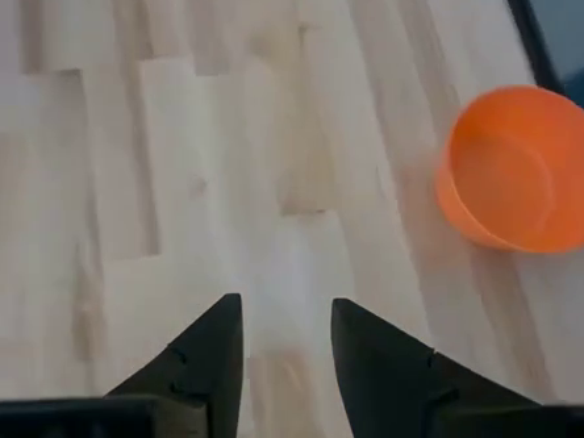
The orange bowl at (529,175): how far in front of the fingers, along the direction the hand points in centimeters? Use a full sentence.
Only counting the approach direction, the orange bowl is forward of the fingertip plane by 22.6 centimeters.
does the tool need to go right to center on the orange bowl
yes
